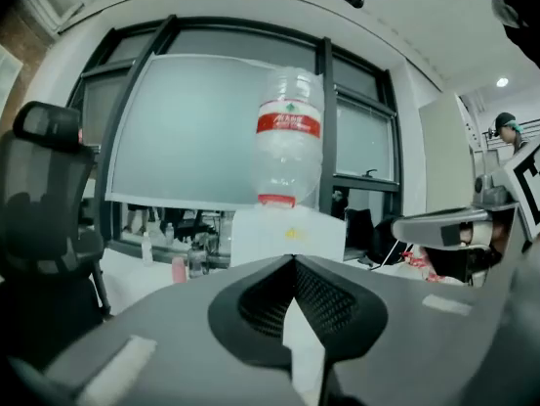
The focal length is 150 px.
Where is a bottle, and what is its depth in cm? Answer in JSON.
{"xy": [289, 150], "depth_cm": 38.5}
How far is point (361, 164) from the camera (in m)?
1.233
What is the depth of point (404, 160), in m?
1.275
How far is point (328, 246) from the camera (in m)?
0.356
